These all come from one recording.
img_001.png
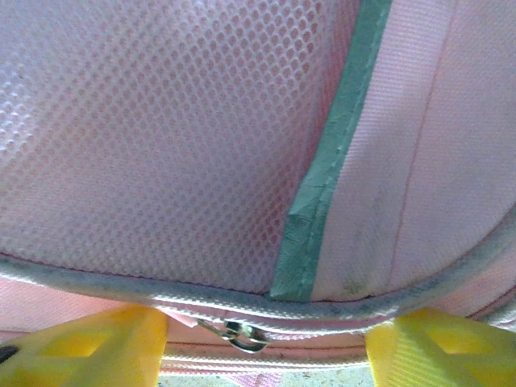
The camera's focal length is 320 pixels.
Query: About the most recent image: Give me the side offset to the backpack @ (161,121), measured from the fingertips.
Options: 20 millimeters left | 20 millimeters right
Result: 20 millimeters left
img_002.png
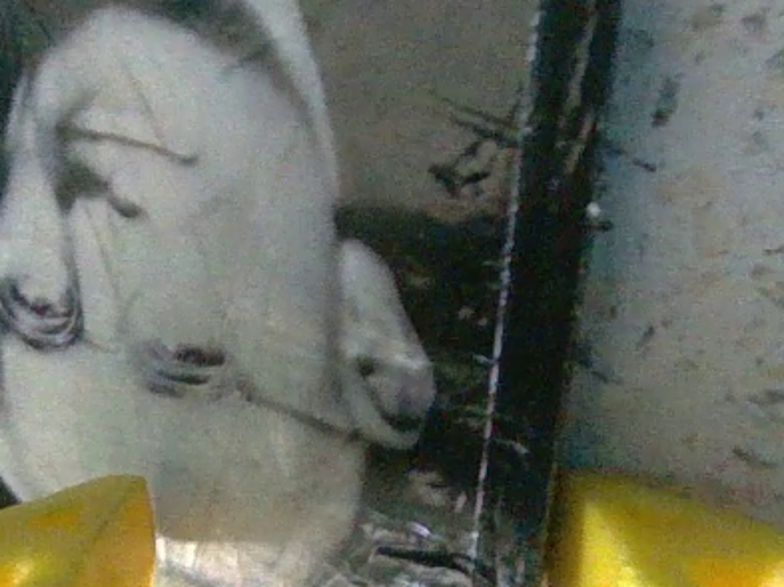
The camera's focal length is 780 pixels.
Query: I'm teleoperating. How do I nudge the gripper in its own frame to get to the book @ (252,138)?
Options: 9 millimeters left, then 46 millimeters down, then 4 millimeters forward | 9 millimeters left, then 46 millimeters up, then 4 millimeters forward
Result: 9 millimeters left, then 46 millimeters up, then 4 millimeters forward
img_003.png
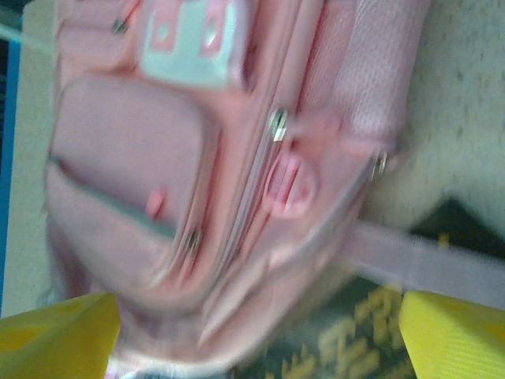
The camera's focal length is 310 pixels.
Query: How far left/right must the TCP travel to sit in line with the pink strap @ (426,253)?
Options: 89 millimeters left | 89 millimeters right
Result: 89 millimeters right
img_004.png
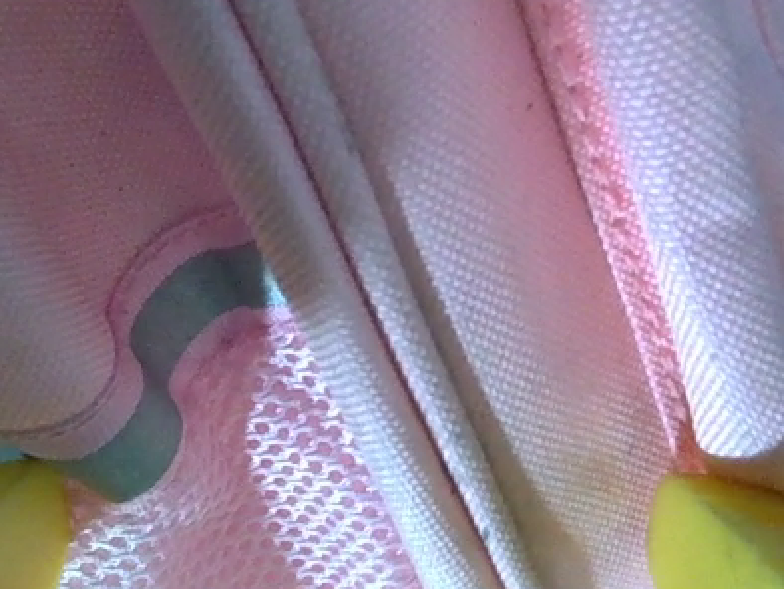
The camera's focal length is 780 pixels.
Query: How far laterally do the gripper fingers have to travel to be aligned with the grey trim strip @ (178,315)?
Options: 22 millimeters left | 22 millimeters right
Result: 22 millimeters left
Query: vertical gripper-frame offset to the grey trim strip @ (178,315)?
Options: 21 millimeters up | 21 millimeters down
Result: 21 millimeters up
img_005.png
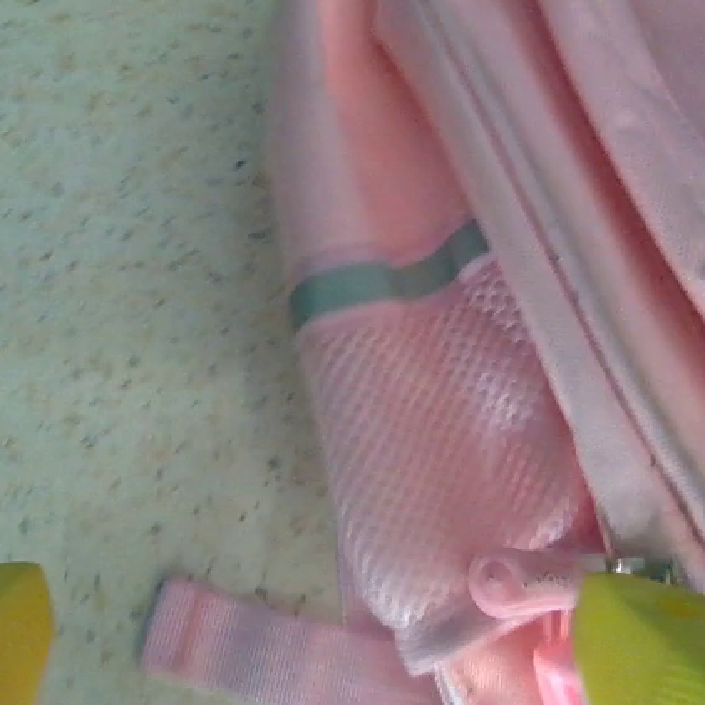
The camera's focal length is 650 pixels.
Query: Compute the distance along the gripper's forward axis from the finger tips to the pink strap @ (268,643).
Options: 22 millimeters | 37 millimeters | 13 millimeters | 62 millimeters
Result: 62 millimeters
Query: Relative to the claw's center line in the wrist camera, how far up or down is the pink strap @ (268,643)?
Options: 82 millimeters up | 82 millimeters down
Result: 82 millimeters down
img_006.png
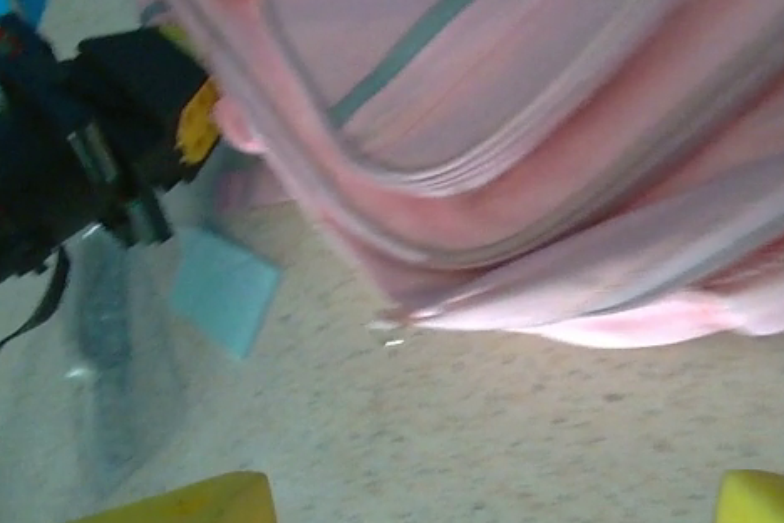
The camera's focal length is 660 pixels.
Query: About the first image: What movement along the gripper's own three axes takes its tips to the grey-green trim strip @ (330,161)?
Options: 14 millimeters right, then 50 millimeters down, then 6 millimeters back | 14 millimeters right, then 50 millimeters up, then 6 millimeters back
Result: 14 millimeters right, then 50 millimeters up, then 6 millimeters back
